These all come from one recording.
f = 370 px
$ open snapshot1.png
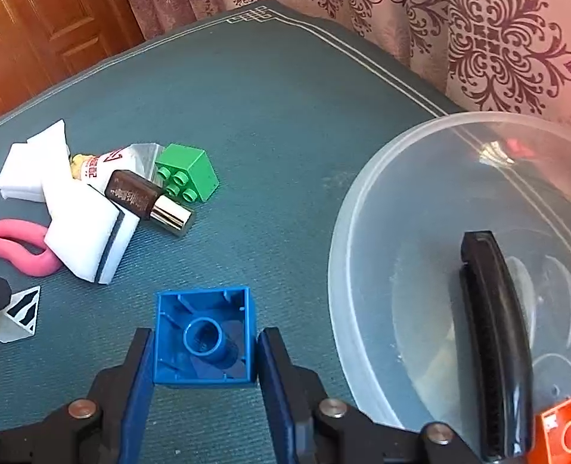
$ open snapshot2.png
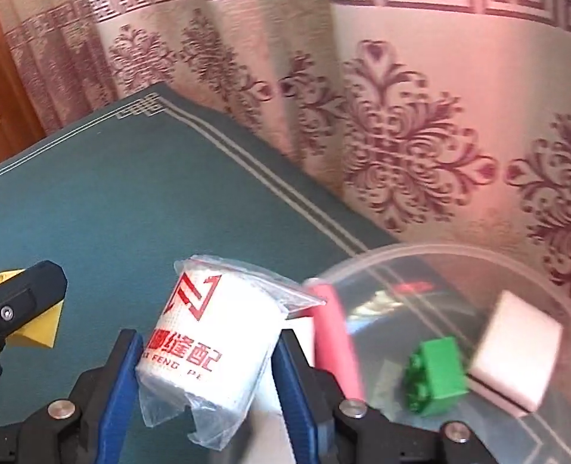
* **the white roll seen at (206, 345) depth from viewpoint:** 3.7 inches.
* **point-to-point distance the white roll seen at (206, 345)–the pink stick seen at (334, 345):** 3.2 inches.
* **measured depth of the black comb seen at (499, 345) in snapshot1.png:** 4.8 inches.
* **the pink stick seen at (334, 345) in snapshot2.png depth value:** 6.3 inches.
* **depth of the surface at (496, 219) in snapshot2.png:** 8.7 inches.
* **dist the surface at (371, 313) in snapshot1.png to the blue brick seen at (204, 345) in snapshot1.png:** 3.0 inches.
